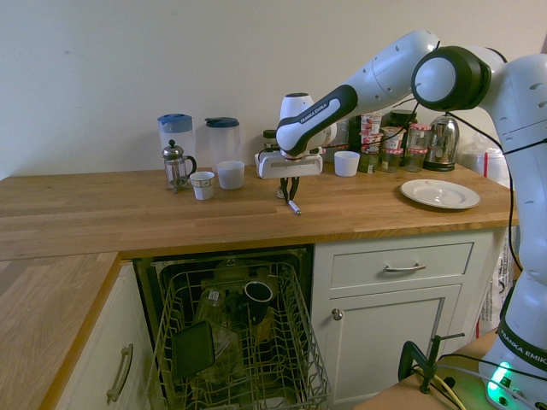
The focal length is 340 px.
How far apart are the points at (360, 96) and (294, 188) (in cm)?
43.3
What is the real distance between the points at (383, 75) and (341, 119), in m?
0.127
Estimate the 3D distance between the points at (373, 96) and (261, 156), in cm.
40.2
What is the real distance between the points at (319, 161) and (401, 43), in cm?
45.2
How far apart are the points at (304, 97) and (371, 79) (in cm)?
25.3
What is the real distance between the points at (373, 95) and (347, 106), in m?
0.056
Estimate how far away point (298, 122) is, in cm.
82.8
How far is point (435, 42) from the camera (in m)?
0.638
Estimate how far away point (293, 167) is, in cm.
105.8
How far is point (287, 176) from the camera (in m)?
1.070
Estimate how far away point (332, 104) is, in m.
0.759
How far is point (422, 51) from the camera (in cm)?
63.3
